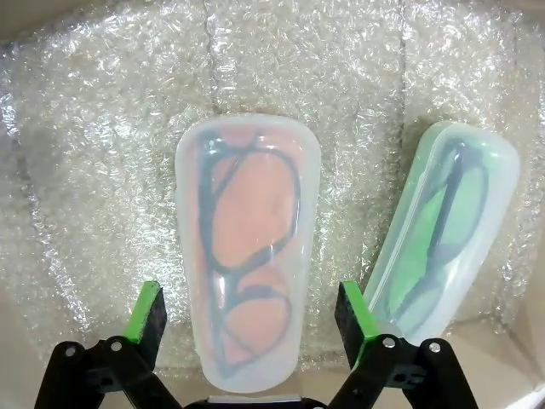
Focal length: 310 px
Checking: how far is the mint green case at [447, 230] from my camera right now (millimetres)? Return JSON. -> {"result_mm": 138}
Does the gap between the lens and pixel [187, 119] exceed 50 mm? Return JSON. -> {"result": true}
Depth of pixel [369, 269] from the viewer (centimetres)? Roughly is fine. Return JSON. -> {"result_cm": 17}
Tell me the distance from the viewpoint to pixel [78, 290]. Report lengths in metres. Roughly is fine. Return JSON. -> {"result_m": 0.16}
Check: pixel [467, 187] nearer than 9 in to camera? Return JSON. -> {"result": true}
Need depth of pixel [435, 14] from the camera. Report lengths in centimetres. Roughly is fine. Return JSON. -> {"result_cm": 11}
